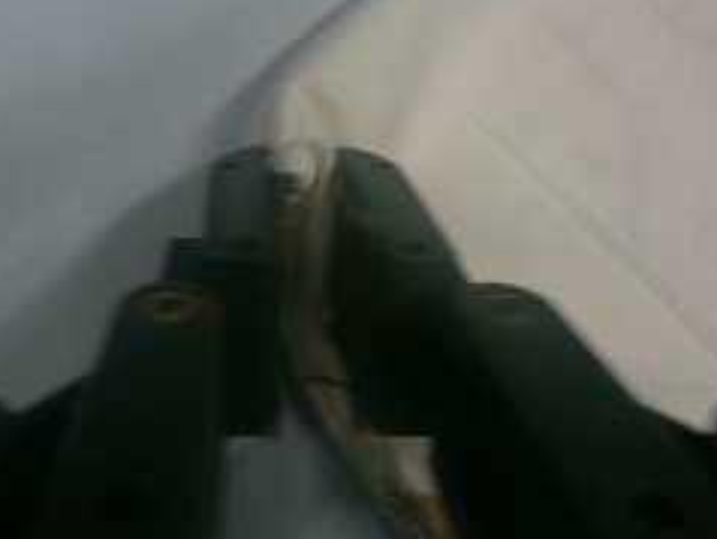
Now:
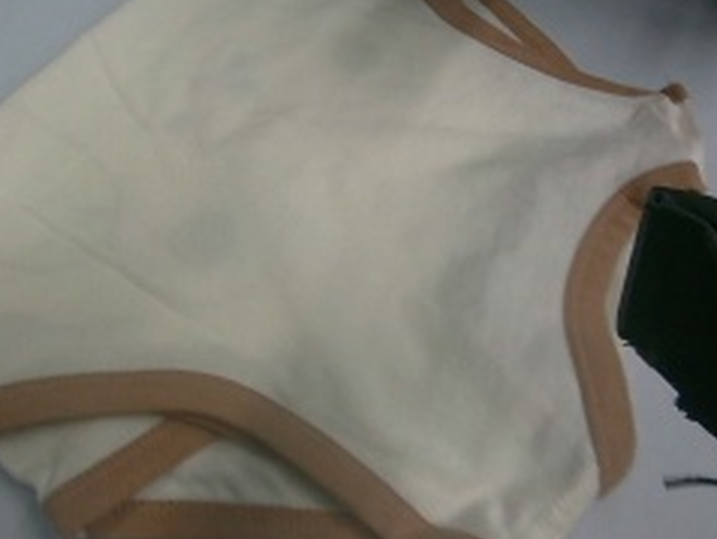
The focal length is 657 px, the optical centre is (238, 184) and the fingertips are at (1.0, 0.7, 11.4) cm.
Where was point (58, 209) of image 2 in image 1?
[544, 144]
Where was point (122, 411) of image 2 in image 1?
out of view
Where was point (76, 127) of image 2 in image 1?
[564, 5]
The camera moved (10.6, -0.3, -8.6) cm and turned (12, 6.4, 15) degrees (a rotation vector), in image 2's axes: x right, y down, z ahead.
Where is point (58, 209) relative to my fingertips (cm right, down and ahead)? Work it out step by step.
Match in image 1: (544, 144)
Lens distortion: small
Without the rotation = (544, 144) rotated by (-12, -6.4, -15) degrees = (457, 214)
Disparity in x = 457 − 58 = 399 px
Pixels from centre = 457 − 238 = 219 px
Depth = (focal length × move right − pixels from centre × move ahead) / disparity = (657 × 10.6 − 219 × (-8.6)) / 399 = (6964.2 − (-1883.4)) / 399 = 8847.6 / 399 = 22.2 cm
Right of the camera = (x − centre x) × depth / focal length = (58 − 238) × 22.2 / 657 = -6.1 cm
Down from the camera = (y − centre y) × depth / focal length = (209 − 184) × 22.2 / 657 = 0.8 cm
From the fingertips = (right, down, depth) − fingertips = (-6.1, 0.8, 22.2) − (1.0, 0.7, 11.4) = (-7.1, 0.1, 10.8) cm
Is that point where the fingertips would close? no
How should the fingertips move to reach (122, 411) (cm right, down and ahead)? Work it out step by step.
Match in image 1: out of view, so can't triangulate
Estimated depth ≈ 18.1 cm
Right of the camera = (x − centre x) × depth / focal length = (122 − 238) × 18.1 / 657 = -3.2 cm
Down from the camera = (y − centre y) × depth / focal length = (411 − 184) × 18.1 / 657 = 6.3 cm
From the fingertips = (right, down, depth) − fingertips = (-3.2, 6.3, 18.1) − (1.0, 0.7, 11.4) = (-4.2, 5.6, 6.7) cm
Is that point where the fingertips would close? no
